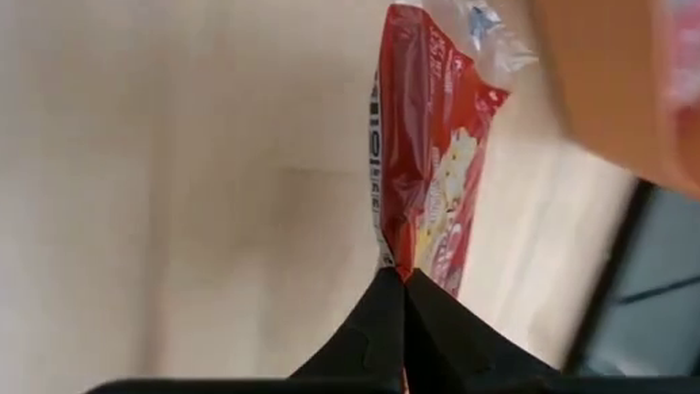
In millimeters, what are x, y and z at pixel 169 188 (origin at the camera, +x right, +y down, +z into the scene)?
(-65, -3, 160)

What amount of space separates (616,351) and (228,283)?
0.436 m

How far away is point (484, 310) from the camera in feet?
1.006

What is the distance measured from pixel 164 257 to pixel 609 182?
336mm

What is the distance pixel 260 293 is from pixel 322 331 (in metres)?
0.046

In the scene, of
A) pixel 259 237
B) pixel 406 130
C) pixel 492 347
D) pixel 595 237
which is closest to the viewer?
pixel 492 347

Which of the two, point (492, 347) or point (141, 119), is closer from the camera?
point (492, 347)

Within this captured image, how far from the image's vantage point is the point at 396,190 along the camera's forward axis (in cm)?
10.1

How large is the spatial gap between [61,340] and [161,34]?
112 millimetres

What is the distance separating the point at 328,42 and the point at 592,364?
1.381 feet

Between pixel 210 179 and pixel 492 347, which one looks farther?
pixel 210 179

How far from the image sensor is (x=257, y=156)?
0.175 meters

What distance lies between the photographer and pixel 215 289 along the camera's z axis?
18.3cm

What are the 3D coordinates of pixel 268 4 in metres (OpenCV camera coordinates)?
(-0.029, -0.068, 0.158)

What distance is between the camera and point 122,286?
162 millimetres

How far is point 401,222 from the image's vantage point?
0.328 ft

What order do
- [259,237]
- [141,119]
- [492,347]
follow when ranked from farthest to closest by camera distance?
1. [259,237]
2. [141,119]
3. [492,347]

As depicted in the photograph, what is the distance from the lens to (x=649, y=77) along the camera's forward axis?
19.5 cm

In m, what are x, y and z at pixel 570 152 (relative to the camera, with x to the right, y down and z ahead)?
(0.154, -0.031, 0.300)

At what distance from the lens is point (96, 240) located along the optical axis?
0.500ft

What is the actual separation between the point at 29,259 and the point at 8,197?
0.071 feet

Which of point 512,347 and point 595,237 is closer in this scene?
point 512,347

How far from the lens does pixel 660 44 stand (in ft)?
0.588
